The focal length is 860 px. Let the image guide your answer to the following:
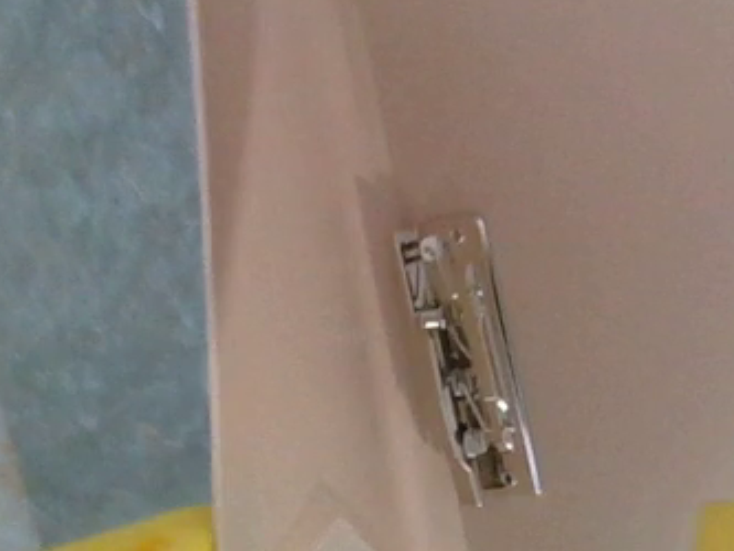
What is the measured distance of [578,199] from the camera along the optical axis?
0.880 ft

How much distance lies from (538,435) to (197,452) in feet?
0.706

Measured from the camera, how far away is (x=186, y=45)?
383 mm

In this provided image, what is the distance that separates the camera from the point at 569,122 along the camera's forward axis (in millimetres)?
264

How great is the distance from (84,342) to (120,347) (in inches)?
1.43

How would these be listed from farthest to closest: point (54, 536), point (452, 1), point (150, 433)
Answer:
point (54, 536) > point (150, 433) > point (452, 1)

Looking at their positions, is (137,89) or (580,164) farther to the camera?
(137,89)

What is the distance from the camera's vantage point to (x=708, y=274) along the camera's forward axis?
24.5 centimetres

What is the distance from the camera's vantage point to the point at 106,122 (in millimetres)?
439

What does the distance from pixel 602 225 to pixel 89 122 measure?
289 mm

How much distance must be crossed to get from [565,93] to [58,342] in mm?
372

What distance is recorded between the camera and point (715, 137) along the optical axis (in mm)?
233

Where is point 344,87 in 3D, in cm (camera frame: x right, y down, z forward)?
(-0.8, -6.9, 31.6)

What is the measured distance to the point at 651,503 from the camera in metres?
0.278

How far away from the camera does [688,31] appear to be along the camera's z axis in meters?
0.230

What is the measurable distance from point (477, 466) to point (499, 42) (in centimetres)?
15.4

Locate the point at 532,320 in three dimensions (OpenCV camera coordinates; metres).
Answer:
(0.057, 0.015, 0.292)

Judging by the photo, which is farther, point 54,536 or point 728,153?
point 54,536

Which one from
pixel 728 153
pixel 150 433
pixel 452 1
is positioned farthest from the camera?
pixel 150 433

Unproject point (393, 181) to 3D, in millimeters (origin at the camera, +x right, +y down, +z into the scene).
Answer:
(10, -34, 315)

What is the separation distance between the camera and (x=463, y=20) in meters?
0.280

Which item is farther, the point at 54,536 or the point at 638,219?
the point at 54,536

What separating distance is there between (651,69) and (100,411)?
385mm
